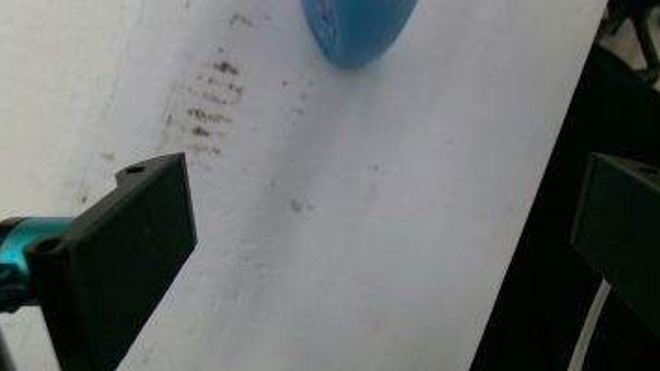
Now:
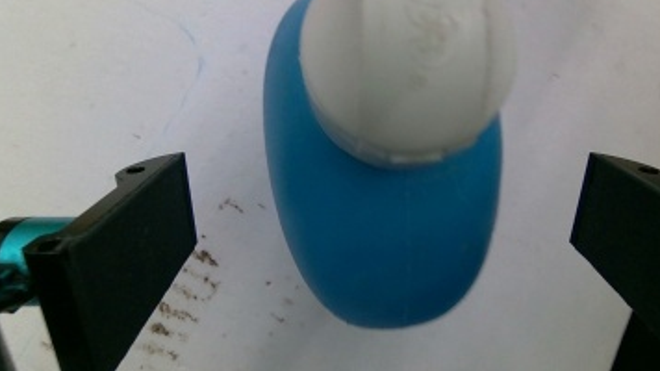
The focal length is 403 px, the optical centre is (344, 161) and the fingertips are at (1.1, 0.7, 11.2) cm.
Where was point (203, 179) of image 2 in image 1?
out of view
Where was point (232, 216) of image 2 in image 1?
[243, 29]
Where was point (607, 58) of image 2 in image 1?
out of view
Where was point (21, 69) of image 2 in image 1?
out of view
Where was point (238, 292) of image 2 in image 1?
[260, 93]
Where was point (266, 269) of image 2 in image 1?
[280, 72]
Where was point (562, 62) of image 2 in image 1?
out of view
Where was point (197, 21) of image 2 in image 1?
out of view
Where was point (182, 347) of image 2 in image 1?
[222, 144]
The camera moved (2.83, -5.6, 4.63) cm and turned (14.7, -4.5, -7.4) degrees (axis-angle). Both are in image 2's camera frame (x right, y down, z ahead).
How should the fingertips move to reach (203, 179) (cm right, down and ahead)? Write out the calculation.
In image 1: out of view, so can't triangulate
Depth by eye ≈ 24.3 cm
Right of the camera = (x - centre x) × depth / focal length = (203 - 344) × 24.3 / 403 = -8.5 cm
Down from the camera = (y - centre y) × depth / focal length = (179 - 161) × 24.3 / 403 = 1.1 cm
From the fingertips = (right, down, depth) - fingertips = (-8.5, 1.1, 24.3) - (1.1, 0.7, 11.2) = (-9.6, 0.4, 13.1) cm
If I closed now, would that point be between the fingertips? no
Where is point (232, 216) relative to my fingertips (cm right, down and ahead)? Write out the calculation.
In image 1: (243, 29)
Lens distortion: small
Without the rotation = (243, 29) rotated by (-14.7, 4.5, 7.4) degrees = (291, 129)
Shift in y = 129 - 216 = -87 px
Pixels from centre = 129 - 161 = -32 px
Depth = (focal length × move down - pixels from centre × move ahead) / shift = (403 × (-5.6) - (-32) × 4.63) / (-87) = (-2256.8 - (-148.16)) / (-87) = -2108.64 / (-87) = 24.2 cm
Right of the camera = (x - centre x) × depth / focal length = (232 - 344) × 24.2 / 403 = -6.7 cm
Down from the camera = (y - centre y) × depth / focal length = (216 - 161) × 24.2 / 403 = 3.3 cm
From the fingertips = (right, down, depth) - fingertips = (-6.7, 3.3, 24.2) - (1.1, 0.7, 11.2) = (-7.8, 2.6, 13.0) cm
If I closed now, would that point be between the fingertips? no
